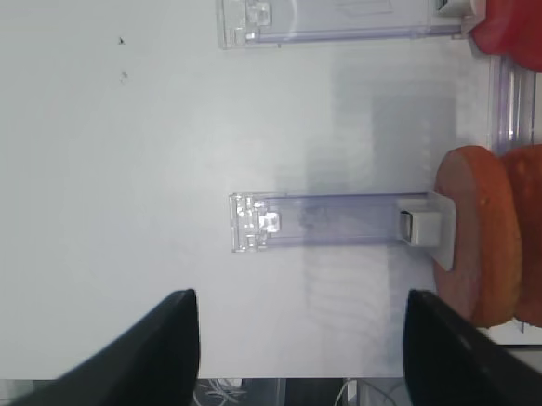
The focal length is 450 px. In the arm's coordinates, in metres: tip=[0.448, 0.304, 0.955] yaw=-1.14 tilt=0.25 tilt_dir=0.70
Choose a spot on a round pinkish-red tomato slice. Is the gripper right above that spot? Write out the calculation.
Round pinkish-red tomato slice: at (534, 32)
Spot straight below the gripper: (315, 207)
Gap right in the image ~ 0.109 m
Gap up in the image ~ 0.095 m
Image right, in the arm's axes = (cos(yaw), sin(yaw)) = (cos(-1.14), sin(-1.14)) = (0.418, -0.909)
Image up, in the arm's axes = (-sin(yaw), cos(yaw)) = (0.909, 0.418)
Move = gap right * image right + gap up * image up = 0.109 * (0.418, -0.909) + 0.095 * (0.909, 0.418) = (0.132, -0.059) m
Goal = tip + move = (0.448, 0.304) + (0.132, -0.059) = (0.580, 0.245) m
Distance to move = sqrt(0.132**2 + (-0.059)**2) = 0.145 m
Lined up (within 0.02 m)? 0.145 >= 0.02, so no
